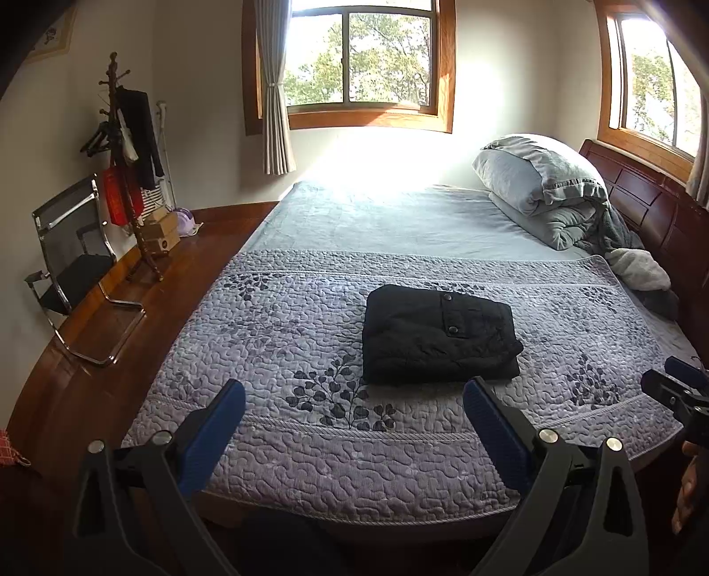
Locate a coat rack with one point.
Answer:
[116, 133]

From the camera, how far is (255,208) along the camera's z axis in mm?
2228

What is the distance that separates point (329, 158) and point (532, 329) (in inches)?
75.78

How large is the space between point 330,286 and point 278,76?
69.39 inches

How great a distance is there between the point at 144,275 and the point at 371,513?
2.188 m

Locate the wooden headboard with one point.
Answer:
[656,208]

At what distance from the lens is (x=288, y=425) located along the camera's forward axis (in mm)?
427

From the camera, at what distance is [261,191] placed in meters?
2.126

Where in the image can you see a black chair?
[71, 265]

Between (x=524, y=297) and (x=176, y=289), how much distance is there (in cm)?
189.0

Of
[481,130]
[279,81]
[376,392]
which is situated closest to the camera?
[376,392]

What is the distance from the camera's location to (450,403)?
0.460 m

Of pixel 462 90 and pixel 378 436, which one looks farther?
pixel 462 90

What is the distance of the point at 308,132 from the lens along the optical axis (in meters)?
1.818

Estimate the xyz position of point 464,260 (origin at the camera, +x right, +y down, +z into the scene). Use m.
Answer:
(0.384, -0.142, 0.881)

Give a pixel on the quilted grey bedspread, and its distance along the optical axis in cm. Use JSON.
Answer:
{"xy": [275, 337], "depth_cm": 58.4}

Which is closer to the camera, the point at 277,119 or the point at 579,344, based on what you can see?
the point at 579,344

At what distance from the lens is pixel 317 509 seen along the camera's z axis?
322mm

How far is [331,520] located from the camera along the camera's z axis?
314mm

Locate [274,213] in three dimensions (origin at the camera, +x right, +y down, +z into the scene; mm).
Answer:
(-365, -410, 1187)

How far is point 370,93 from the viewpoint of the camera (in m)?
1.679
